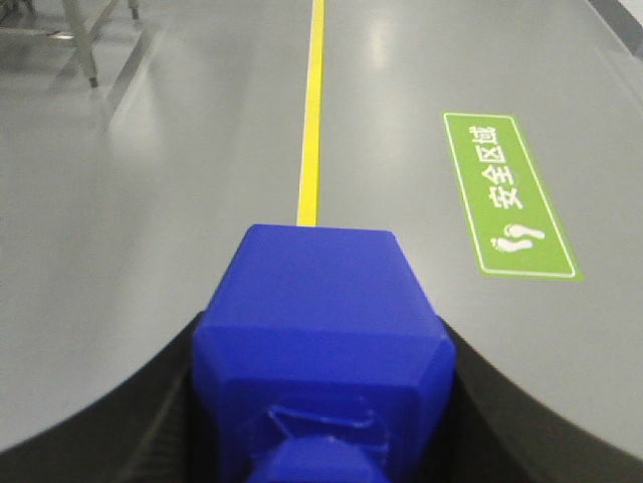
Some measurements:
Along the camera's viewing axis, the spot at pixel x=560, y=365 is 121cm out.
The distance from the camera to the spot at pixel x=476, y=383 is 9cm.
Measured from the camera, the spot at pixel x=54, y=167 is 158cm away.
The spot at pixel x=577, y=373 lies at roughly 120cm from the camera.
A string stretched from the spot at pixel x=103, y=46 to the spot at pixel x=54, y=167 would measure 78cm.
